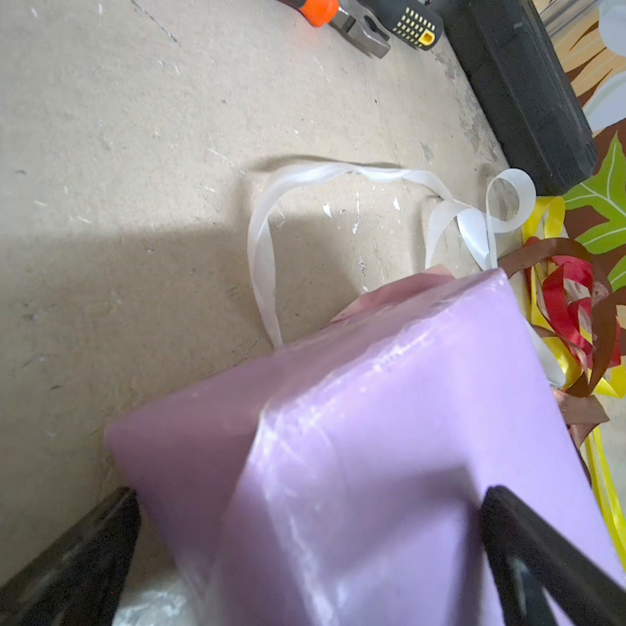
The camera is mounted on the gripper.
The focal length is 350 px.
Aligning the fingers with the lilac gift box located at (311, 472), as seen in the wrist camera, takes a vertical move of 4cm up.
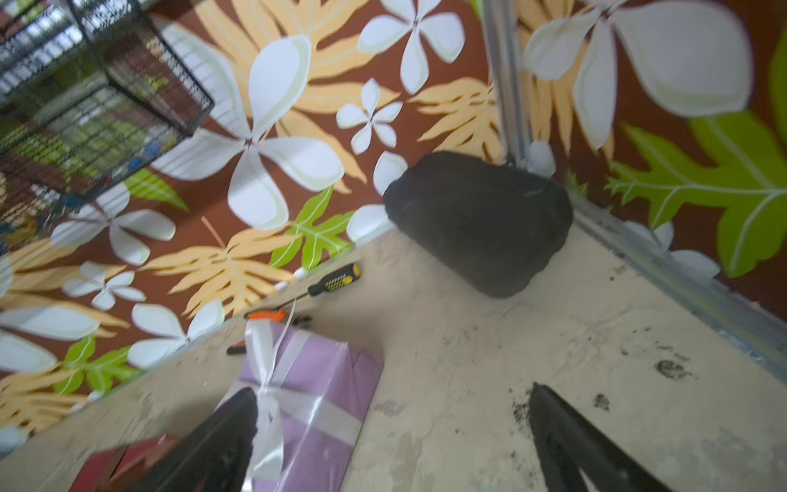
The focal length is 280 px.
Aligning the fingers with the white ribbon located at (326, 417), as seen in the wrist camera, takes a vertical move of 15cm down.
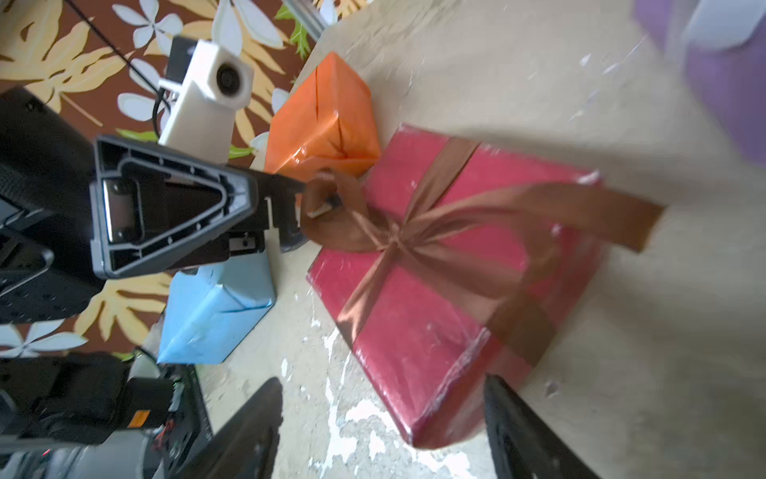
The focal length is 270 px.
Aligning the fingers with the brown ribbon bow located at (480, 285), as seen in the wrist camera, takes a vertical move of 2cm up.
